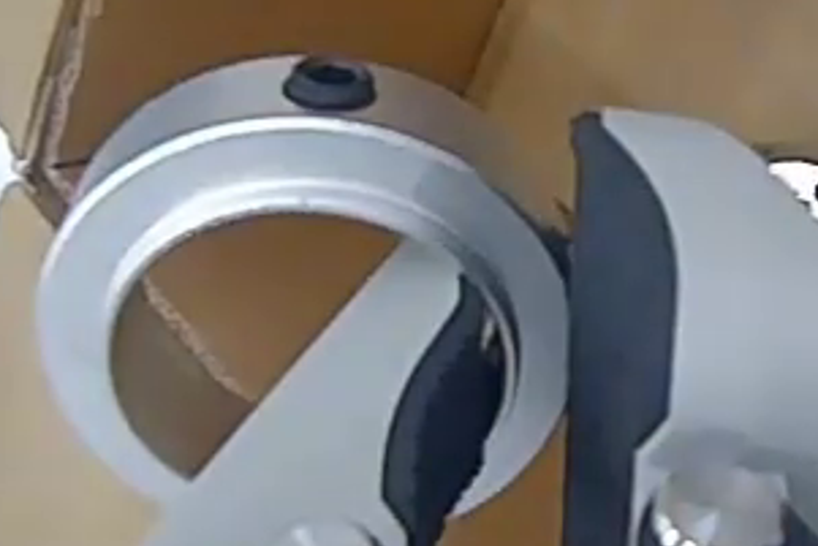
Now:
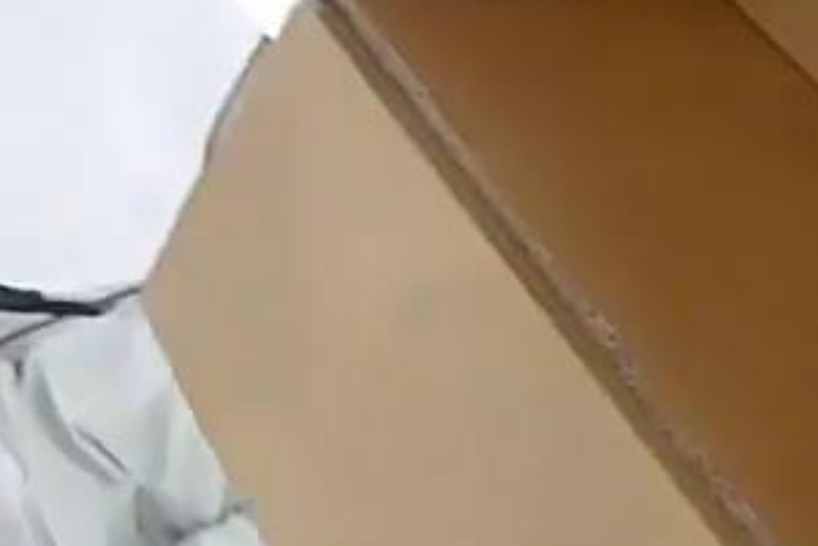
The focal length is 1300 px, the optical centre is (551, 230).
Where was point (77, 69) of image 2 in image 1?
out of view
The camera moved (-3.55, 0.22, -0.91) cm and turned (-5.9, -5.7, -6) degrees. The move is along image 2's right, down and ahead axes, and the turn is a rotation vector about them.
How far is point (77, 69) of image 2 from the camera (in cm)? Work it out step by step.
Same point in image 1: out of view, so can't triangulate
Estimated depth ≈ 216.5 cm
